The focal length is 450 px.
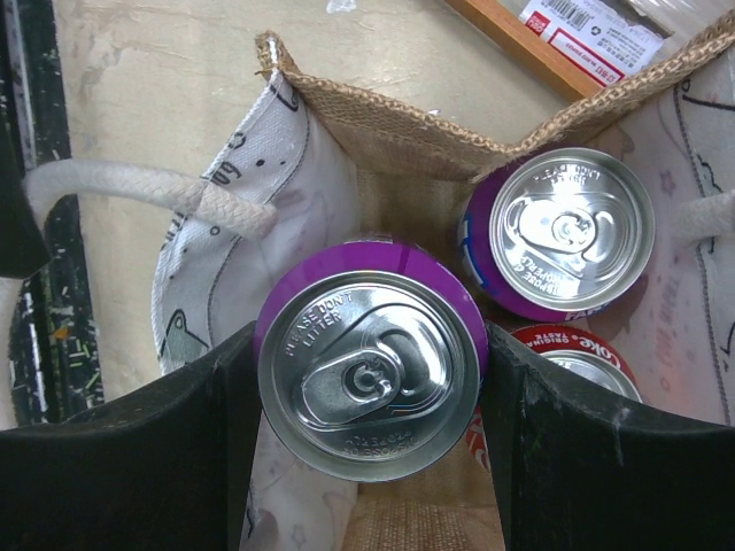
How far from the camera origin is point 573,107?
0.360ft

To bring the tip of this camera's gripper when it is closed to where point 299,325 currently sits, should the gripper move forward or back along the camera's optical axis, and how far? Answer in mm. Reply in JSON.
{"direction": "back", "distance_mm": 42}

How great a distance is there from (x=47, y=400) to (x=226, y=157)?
274 millimetres

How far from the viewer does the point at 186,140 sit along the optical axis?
274 mm

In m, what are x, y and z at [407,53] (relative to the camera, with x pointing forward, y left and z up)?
(0.261, -0.019, 0.133)

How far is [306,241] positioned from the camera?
0.17m

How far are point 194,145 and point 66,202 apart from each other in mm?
107

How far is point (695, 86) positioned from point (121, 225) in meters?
0.29

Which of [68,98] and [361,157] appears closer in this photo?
[361,157]

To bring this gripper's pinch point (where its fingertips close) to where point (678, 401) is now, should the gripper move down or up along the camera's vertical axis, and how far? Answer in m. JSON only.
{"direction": "down", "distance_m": 0.026}

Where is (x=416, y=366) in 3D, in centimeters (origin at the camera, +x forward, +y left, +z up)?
(10.7, -1.0, -2.0)

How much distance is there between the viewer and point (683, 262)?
0.14 meters

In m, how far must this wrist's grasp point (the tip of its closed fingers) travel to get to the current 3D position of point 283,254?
0.04

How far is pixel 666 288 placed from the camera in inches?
5.96

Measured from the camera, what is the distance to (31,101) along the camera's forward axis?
0.28 metres

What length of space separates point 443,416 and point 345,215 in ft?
0.48

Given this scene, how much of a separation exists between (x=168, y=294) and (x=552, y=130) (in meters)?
0.11

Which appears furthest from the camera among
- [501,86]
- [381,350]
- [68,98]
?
[68,98]

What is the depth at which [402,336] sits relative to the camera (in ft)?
0.34

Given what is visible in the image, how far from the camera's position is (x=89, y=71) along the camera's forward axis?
27.7 centimetres

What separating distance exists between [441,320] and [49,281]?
307 mm

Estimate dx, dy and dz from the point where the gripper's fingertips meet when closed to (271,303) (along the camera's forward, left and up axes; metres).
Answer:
(-0.036, 0.025, 0.010)

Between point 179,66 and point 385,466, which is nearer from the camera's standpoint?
point 385,466

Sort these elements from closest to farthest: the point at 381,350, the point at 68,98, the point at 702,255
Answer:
the point at 381,350 → the point at 702,255 → the point at 68,98

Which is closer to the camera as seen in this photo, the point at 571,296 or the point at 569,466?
the point at 569,466

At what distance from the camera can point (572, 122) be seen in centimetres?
11.3

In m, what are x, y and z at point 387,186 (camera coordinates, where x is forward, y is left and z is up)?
(0.264, -0.007, 0.056)
